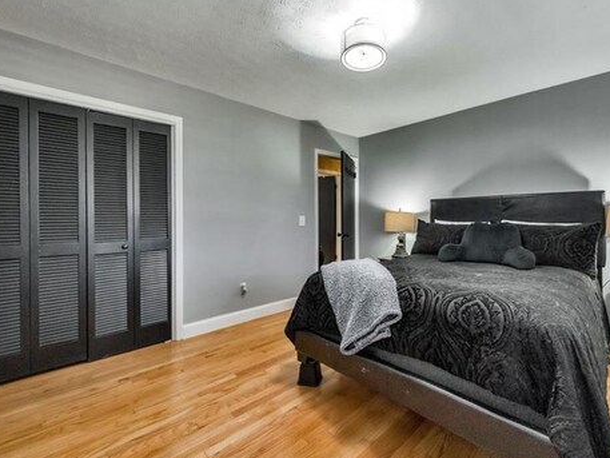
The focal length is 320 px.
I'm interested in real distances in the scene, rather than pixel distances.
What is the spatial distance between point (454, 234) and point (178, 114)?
2.84 meters

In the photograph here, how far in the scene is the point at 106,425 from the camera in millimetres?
1892

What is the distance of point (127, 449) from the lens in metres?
1.67

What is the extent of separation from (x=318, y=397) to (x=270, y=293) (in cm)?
190

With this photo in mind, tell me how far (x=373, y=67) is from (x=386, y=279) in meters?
1.43

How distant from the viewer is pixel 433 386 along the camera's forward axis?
54.0 inches

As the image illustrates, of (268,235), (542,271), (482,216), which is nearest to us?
(542,271)

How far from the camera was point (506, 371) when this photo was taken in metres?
1.12

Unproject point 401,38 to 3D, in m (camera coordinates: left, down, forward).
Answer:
(-0.68, -1.31, 2.10)

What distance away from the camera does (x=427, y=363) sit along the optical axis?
4.66ft

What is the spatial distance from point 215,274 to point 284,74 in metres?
2.02

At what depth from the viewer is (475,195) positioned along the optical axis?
3.31 m

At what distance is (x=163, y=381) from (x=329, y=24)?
2.63 meters

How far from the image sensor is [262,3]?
6.24ft

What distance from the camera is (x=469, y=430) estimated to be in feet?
4.00

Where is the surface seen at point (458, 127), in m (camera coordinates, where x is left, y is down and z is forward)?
(-1.82, -1.19, 3.49)

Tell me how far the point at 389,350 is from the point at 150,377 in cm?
177

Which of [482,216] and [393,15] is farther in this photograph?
[482,216]

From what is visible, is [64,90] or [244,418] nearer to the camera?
[244,418]

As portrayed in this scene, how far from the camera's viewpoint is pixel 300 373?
7.03ft

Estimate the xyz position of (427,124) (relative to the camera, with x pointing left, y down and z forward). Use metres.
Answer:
(-1.58, -1.32, 3.83)

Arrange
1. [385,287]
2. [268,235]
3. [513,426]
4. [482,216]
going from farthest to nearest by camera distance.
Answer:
[268,235] → [482,216] → [385,287] → [513,426]

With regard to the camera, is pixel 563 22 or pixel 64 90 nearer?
pixel 563 22
